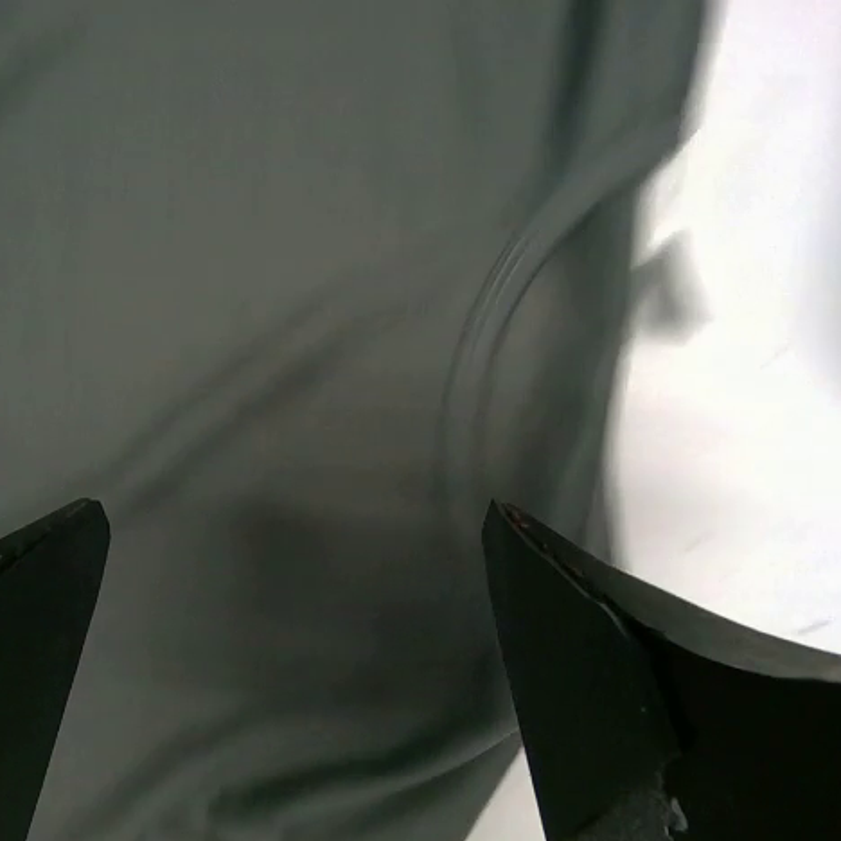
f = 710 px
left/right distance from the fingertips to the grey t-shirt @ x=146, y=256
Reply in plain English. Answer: Roughly 4.9cm left.
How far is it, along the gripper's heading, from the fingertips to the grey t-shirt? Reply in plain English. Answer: 9.8cm from the fingertips.
